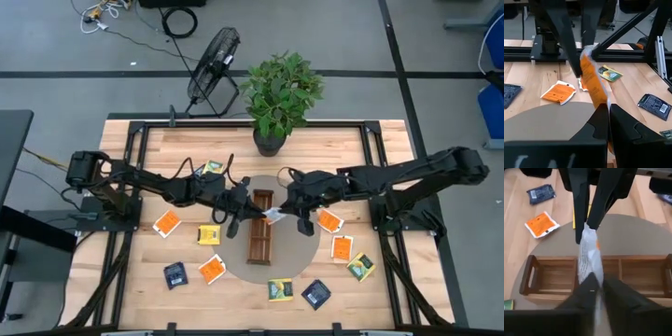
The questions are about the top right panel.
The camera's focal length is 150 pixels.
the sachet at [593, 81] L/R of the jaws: left
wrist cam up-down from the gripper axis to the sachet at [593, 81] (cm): 1.9 up
